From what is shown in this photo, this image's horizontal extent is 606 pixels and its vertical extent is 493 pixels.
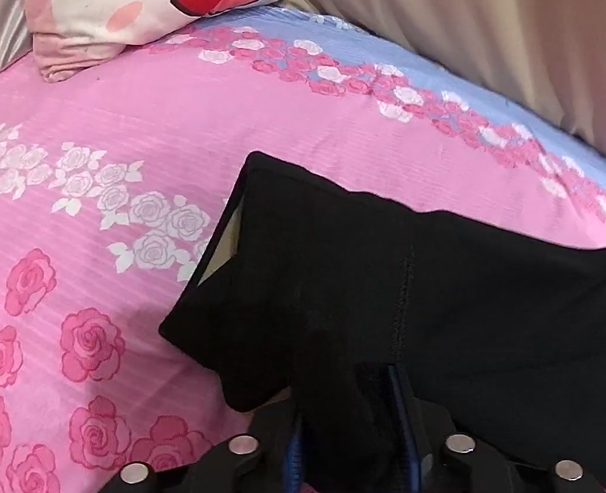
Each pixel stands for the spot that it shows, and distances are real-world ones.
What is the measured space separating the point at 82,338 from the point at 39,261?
0.189 ft

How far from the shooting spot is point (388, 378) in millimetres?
105

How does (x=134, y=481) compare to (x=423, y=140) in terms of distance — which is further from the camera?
(x=423, y=140)

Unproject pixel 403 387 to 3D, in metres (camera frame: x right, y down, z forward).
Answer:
(0.029, 0.041, 0.098)

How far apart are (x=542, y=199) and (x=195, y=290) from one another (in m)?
0.324

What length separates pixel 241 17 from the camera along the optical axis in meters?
0.441

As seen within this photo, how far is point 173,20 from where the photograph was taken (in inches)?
13.56

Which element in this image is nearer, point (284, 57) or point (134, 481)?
point (134, 481)

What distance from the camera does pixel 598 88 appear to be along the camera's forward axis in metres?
0.334

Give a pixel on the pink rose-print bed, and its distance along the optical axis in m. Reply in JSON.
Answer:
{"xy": [72, 197], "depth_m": 0.191}

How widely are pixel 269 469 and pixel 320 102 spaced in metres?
0.302

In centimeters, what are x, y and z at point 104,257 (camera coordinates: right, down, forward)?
(-10.5, 0.3, 17.1)

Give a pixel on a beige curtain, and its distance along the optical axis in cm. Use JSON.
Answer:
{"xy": [551, 10], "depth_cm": 29.5}

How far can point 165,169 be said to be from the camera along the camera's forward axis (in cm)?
21.9

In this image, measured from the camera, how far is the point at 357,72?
0.377 m

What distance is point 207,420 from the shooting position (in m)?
0.133

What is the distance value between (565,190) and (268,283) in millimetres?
364

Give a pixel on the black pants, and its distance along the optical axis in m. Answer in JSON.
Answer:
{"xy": [464, 303], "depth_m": 0.177}

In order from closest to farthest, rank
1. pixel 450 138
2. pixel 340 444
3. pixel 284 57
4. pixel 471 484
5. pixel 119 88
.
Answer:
1. pixel 471 484
2. pixel 340 444
3. pixel 119 88
4. pixel 450 138
5. pixel 284 57

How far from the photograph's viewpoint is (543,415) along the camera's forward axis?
0.147 meters
